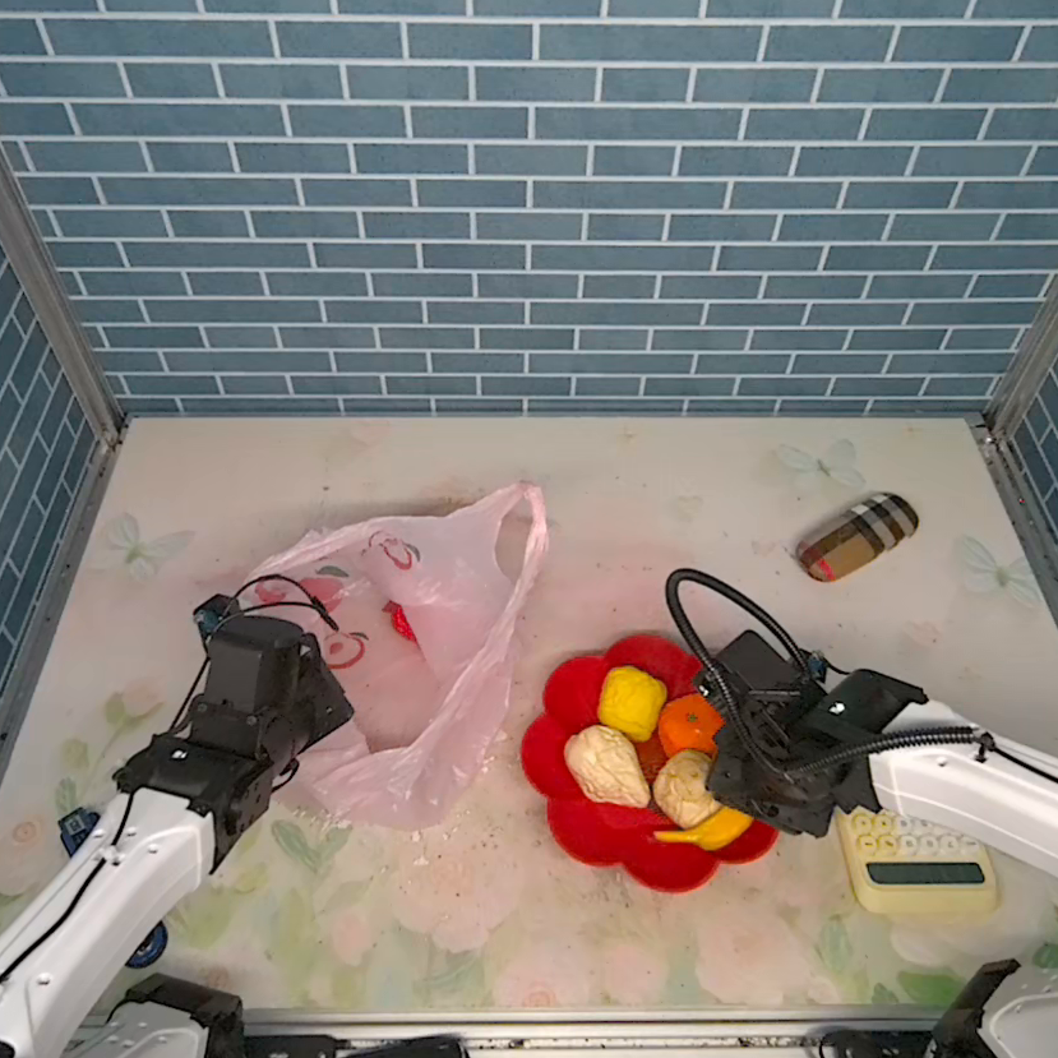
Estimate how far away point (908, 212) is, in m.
1.039
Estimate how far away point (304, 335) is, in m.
1.170
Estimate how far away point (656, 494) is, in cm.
116.4
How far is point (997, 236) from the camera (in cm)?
106.6
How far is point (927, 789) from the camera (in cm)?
56.0
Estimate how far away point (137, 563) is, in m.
1.086
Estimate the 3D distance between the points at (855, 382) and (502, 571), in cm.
59.3
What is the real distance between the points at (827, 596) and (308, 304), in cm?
69.8
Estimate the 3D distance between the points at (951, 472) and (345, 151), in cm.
83.8
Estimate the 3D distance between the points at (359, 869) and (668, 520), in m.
0.528
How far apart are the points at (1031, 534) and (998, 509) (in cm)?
6.0
